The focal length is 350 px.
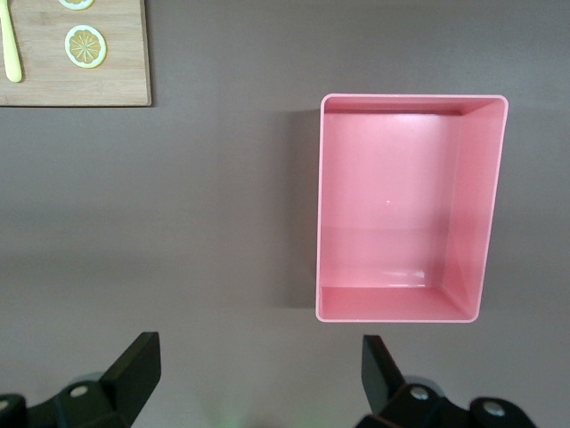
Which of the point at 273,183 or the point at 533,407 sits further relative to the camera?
the point at 533,407

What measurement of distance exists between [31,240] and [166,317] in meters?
0.27

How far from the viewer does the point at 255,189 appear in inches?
22.35

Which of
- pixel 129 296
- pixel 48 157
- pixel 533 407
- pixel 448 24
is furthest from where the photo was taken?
pixel 533 407

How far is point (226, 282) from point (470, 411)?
0.53 metres

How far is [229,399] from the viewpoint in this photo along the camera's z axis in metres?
0.66

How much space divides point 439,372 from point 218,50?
680mm

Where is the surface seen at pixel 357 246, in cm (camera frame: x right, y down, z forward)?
(12.0, 5.3, 58.7)

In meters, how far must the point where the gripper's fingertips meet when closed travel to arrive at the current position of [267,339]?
0.49

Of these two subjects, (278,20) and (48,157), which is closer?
(278,20)

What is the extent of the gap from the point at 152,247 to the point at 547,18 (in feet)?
2.33

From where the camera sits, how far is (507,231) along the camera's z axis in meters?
0.58

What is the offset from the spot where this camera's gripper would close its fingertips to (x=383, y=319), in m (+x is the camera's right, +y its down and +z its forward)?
(0.152, 0.093, 0.342)

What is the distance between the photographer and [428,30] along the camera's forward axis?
1.681 feet

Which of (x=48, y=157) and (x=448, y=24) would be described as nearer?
(x=448, y=24)

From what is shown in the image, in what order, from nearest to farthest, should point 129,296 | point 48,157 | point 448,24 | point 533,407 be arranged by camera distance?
point 448,24
point 48,157
point 129,296
point 533,407

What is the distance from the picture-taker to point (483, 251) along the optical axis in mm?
496

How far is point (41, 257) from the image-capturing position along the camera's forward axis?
1.955ft

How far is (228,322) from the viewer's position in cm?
62.1

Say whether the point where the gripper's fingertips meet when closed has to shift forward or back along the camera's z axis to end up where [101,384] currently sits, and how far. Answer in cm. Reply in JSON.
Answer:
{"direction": "back", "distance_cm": 5.0}

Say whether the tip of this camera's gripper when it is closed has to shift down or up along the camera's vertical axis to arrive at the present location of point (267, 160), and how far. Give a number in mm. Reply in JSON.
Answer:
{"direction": "up", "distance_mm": 149}

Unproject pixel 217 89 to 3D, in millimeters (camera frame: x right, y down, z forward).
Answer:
(-108, -195, 534)

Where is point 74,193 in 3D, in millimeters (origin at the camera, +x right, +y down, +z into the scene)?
(-355, -37, 571)

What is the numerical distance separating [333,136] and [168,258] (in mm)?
345

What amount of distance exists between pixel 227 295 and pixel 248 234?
0.12 m

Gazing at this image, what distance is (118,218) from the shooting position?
1.902ft

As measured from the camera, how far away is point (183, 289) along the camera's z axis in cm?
60.7
